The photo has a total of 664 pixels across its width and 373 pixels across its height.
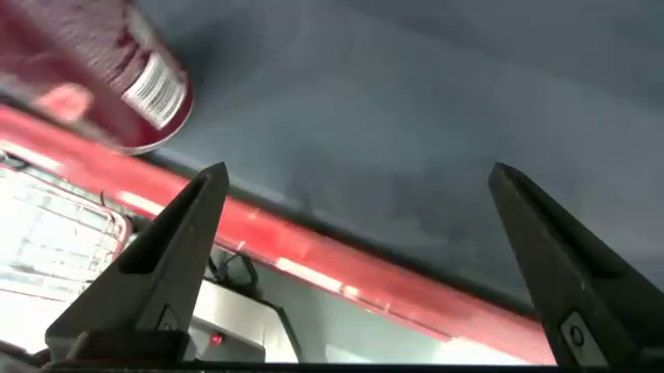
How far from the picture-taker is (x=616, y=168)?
189mm

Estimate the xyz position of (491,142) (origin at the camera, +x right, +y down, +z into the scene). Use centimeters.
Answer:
(9.1, -2.6, 19.4)

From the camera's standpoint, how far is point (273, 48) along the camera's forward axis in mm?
215

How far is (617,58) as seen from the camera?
20.9 centimetres

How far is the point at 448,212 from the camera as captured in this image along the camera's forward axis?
0.182m

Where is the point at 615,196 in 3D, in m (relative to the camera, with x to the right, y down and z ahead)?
(0.154, 0.005, 0.184)

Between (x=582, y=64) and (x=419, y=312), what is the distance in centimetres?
18.1

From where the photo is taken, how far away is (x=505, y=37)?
215mm

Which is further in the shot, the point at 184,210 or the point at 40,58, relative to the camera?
the point at 40,58

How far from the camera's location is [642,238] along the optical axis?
0.177 metres

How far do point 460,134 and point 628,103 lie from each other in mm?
103

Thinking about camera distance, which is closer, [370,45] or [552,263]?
[552,263]

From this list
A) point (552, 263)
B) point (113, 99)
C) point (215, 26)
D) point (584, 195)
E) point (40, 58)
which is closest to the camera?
point (552, 263)

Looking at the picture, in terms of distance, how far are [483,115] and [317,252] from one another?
4.92 inches

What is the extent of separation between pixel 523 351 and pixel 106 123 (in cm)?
23.5

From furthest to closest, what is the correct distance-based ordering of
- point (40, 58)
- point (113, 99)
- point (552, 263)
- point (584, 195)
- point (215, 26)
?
point (215, 26) > point (584, 195) > point (113, 99) > point (40, 58) > point (552, 263)

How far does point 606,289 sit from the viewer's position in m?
0.074

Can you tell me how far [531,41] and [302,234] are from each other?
0.187 metres

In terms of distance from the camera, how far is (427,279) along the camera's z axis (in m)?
0.174

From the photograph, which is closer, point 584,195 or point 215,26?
point 584,195

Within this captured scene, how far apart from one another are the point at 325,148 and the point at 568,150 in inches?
5.43

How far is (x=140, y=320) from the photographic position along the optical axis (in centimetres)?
6.7

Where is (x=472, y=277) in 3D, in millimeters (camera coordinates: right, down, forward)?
(71, 46, 172)
